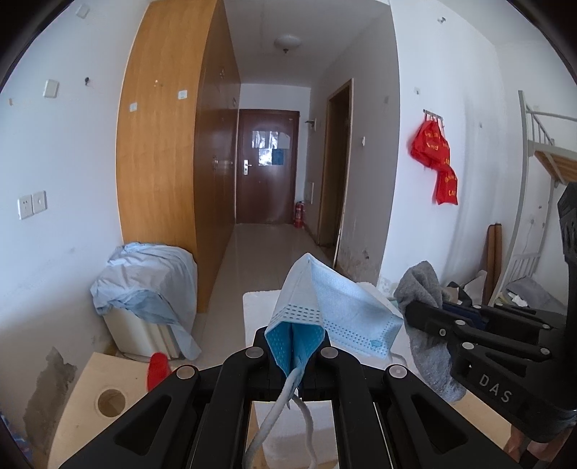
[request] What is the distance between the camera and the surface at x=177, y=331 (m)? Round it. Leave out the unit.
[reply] 1.01
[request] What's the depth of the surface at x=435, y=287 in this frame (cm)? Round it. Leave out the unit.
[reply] 14
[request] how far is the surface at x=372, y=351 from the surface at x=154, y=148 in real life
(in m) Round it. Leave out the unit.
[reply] 1.48
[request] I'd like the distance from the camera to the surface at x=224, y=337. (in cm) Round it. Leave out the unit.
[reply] 134
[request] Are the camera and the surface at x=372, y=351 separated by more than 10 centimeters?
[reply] yes
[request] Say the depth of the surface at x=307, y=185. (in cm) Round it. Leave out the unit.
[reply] 353
